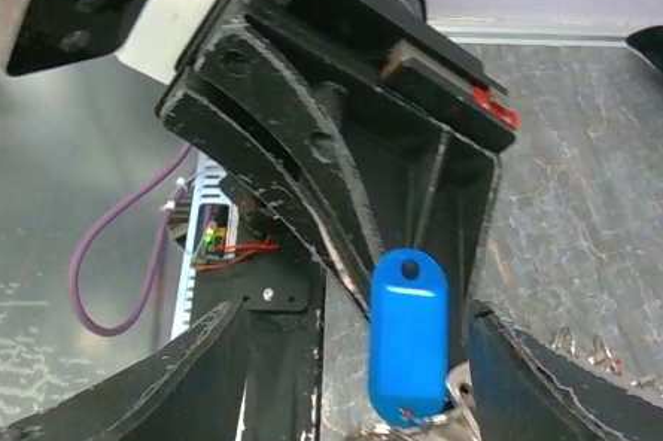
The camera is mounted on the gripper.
Along the gripper's forward direction, how far do the fingertips have left to the blue key tag? Answer: 0.6 cm
Gripper aimed at the blue key tag, within 1 cm? Return a boolean. Answer: False
